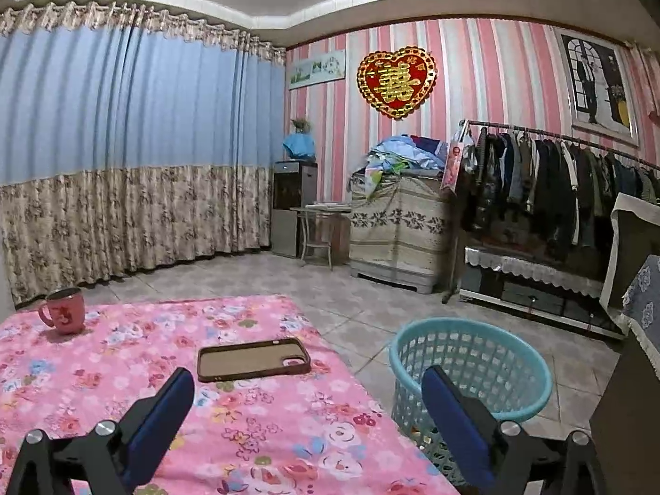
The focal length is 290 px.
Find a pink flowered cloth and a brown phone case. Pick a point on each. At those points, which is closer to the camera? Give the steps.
Pink flowered cloth: pixel (220, 446), depth ≈ 22.6 cm
Brown phone case: pixel (253, 359), depth ≈ 37.8 cm
Comparison: 22.6 < 37.8
Closer: pink flowered cloth
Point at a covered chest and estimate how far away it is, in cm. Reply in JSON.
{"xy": [399, 239], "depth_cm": 207.9}
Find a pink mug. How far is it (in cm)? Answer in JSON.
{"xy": [65, 311], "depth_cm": 37.0}
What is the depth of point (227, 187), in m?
2.77
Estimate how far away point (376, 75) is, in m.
2.25
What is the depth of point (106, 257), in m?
2.01
